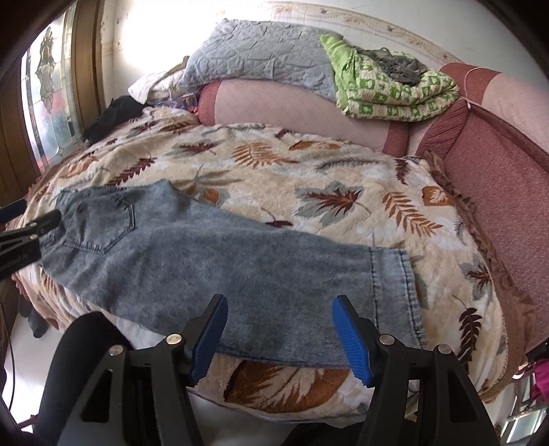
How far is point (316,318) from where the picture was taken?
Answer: 0.206 meters.
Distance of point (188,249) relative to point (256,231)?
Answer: 0.091 meters.
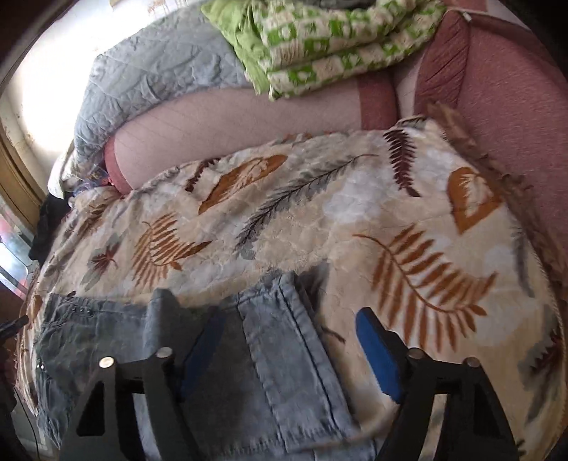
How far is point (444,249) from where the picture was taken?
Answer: 0.205 meters.
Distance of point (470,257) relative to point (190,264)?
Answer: 0.348 meters.
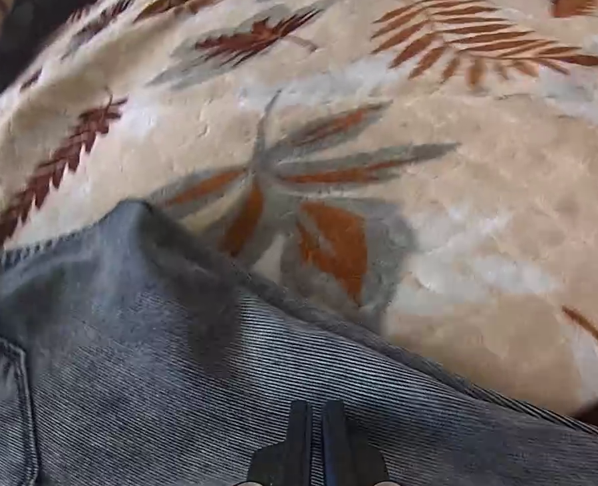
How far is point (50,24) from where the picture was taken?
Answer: 0.574 meters.
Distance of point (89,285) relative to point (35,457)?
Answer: 0.074 meters.
